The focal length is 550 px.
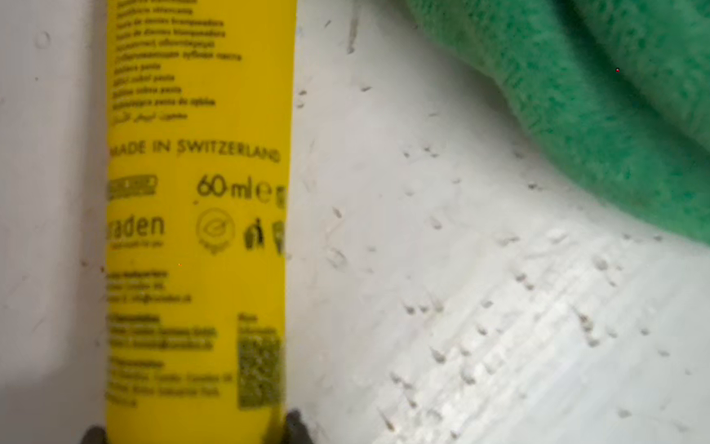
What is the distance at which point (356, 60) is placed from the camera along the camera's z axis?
0.11m

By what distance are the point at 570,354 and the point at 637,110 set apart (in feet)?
0.14

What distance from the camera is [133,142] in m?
0.09

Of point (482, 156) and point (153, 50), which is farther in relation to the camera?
point (482, 156)

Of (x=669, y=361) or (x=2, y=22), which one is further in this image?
(x=669, y=361)

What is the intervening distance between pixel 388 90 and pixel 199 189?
4.5cm

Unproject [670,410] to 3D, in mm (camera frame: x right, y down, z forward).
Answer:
(52, 30, 124)

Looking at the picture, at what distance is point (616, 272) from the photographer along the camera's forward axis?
0.12m

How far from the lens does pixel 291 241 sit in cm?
11.0

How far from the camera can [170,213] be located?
0.09 m

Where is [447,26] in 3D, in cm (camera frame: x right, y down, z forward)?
(1.5, -3.2, 10.0)

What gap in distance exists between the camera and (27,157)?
3.83 inches

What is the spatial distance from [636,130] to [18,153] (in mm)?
110

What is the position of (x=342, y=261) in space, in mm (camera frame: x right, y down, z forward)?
(-4, 7, 112)

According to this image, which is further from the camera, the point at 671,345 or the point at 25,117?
the point at 671,345

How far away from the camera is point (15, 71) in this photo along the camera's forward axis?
3.78 inches

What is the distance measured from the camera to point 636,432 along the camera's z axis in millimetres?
123

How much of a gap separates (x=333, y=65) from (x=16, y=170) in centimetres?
6.7

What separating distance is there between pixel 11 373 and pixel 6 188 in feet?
0.11

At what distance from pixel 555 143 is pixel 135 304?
73 millimetres

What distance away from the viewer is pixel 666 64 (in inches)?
3.71
